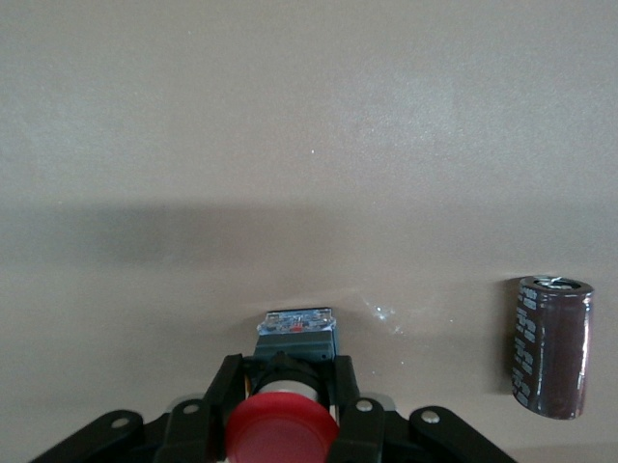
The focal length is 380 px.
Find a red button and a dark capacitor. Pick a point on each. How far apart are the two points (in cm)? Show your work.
Red button: at (281, 426), depth ≈ 11.1 cm
Dark capacitor: at (550, 348), depth ≈ 16.7 cm
Gap in the image plane ≈ 11.7 cm
Depth gap = 16.7 − 11.1 = 5.6 cm
Total distance = √(gap in the image plane² + depth gap²) = √(11.7² + 5.6²) = 13.0 cm
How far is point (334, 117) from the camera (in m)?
0.175
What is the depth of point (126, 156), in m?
0.176
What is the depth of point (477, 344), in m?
0.192
